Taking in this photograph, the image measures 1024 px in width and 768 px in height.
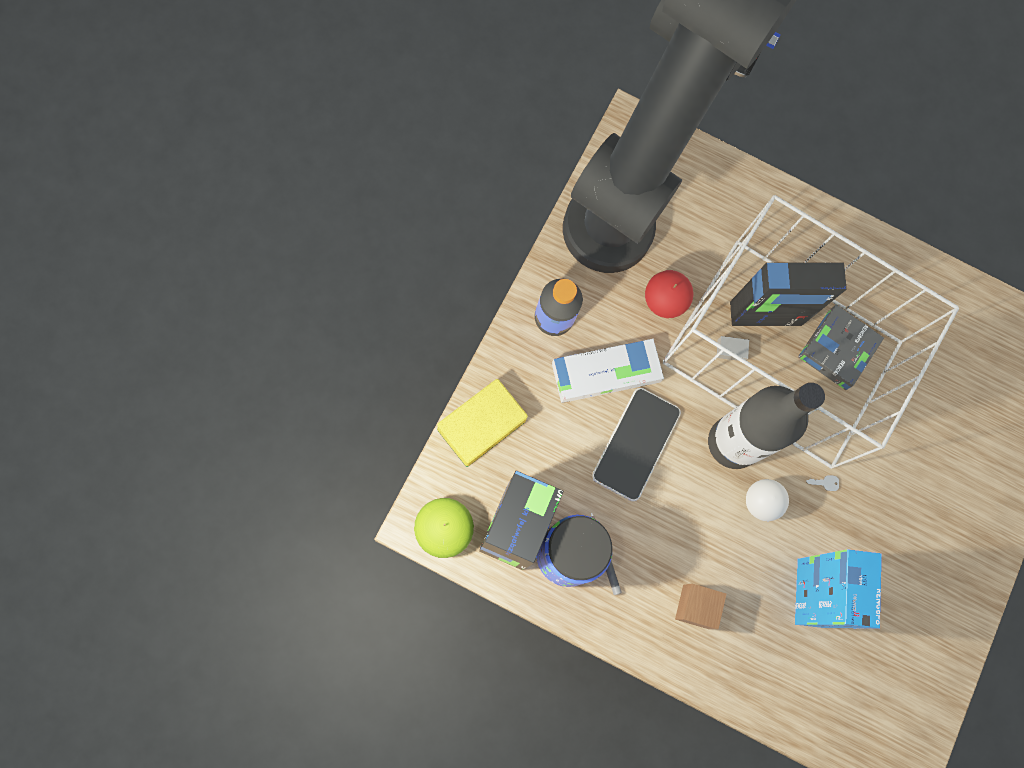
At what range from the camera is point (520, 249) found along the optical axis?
221.8 centimetres

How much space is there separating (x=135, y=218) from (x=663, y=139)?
1351 mm

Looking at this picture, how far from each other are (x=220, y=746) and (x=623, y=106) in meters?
1.36

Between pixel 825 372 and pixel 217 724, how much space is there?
1.29 m

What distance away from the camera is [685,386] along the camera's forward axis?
4.798ft

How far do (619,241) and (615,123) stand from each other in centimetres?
21.6

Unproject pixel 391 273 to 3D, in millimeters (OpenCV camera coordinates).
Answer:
(-254, -232, 2183)

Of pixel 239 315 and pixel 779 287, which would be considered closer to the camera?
pixel 779 287

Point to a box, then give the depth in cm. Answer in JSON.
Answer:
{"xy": [521, 521], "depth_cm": 124.2}

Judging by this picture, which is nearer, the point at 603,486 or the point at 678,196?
the point at 603,486

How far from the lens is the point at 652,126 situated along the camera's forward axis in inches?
47.77

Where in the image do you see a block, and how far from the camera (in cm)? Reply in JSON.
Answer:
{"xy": [734, 346], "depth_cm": 146.2}

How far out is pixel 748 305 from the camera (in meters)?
1.41

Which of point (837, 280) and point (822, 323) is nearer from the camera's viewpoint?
point (837, 280)

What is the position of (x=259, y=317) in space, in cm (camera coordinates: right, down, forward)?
(-52.1, -13.7, 213.9)

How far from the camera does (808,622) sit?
134.8 cm

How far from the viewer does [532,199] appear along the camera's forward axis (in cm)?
224.7

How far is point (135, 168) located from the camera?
2192 millimetres

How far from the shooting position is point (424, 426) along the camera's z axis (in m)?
2.11
